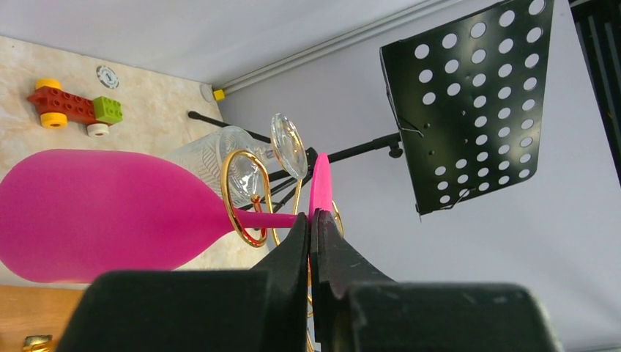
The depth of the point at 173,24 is 523 millimetres.
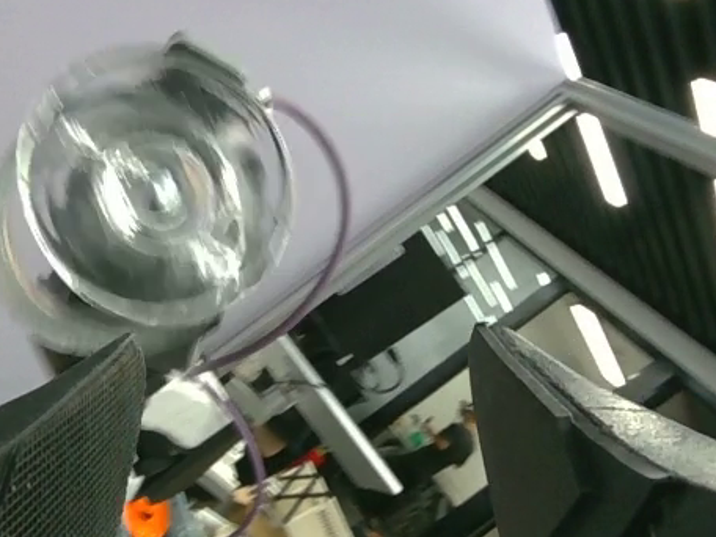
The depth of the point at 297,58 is 736 millimetres.
